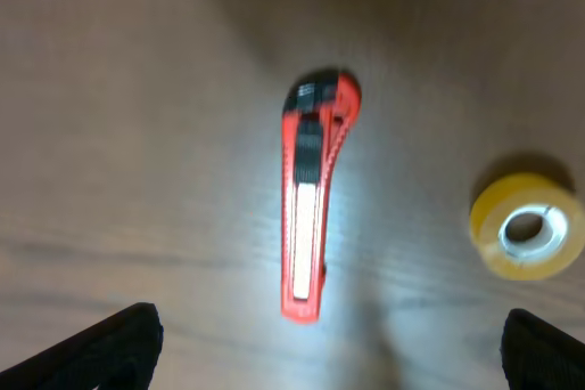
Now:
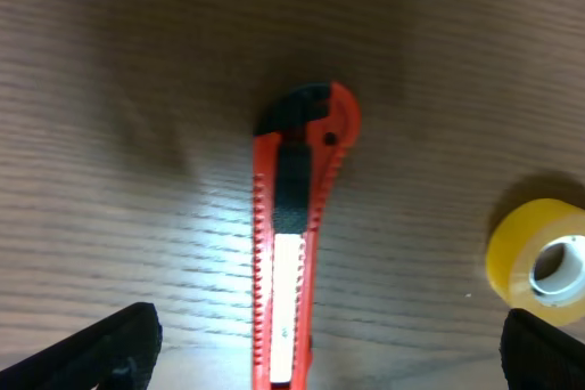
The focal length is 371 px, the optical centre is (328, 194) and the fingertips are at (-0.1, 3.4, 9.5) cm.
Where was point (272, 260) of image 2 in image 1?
[295, 206]
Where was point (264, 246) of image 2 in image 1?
[289, 196]
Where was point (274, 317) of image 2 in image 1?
[297, 249]
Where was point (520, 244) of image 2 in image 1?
[489, 209]
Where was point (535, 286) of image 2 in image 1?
[505, 247]
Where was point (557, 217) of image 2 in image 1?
[525, 189]
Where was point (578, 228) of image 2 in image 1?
[546, 200]
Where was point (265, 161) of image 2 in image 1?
[288, 136]
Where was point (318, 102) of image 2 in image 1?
[328, 93]
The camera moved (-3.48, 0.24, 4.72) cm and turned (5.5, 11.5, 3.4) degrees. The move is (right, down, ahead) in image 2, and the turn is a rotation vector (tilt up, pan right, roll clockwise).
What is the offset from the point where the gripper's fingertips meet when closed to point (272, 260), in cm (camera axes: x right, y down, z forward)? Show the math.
Same point in image 1: (295, 206)
Lens distortion: small
With the camera's turn undone = (295, 206) rotated by (-5.5, -11.5, -3.4) degrees = (219, 247)
Shift in x = 219 - 272 = -53 px
Pixels from centre = 219 - 328 = -109 px
Depth = (focal length * move right - pixels from centre * move ahead) / shift = (371 * (-3.48) - (-109) * 4.72) / (-53) = (-1291.08 - (-514.48)) / (-53) = -776.6 / (-53) = 14.7 cm
Right of the camera = (x - centre x) * depth / focal length = (272 - 328) * 14.7 / 371 = -2.2 cm
Down from the camera = (y - centre y) * depth / focal length = (260 - 194) * 14.7 / 371 = 2.6 cm
From the fingertips = (right, down, depth) - fingertips = (-2.2, 2.6, 14.7) - (-0.1, 3.4, 9.5) = (-2.1, -0.8, 5.2) cm
Would closing now pinch that exact spot? no
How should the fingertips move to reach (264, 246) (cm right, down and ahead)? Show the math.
Same point in image 1: (289, 196)
Lens distortion: small
With the camera's turn undone = (289, 196) rotated by (-5.5, -11.5, -3.4) degrees = (212, 237)
Shift in x = 212 - 264 = -52 px
Pixels from centre = 212 - 328 = -116 px
Depth = (focal length * move right - pixels from centre * move ahead) / shift = (371 * (-3.48) - (-116) * 4.72) / (-52) = (-1291.08 - (-547.52)) / (-52) = -743.56 / (-52) = 14.3 cm
Right of the camera = (x - centre x) * depth / focal length = (264 - 328) * 14.3 / 371 = -2.5 cm
Down from the camera = (y - centre y) * depth / focal length = (246 - 194) * 14.3 / 371 = 2.0 cm
From the fingertips = (right, down, depth) - fingertips = (-2.5, 2.0, 14.3) - (-0.1, 3.4, 9.5) = (-2.4, -1.4, 4.8) cm
Would closing now pinch that exact spot? no
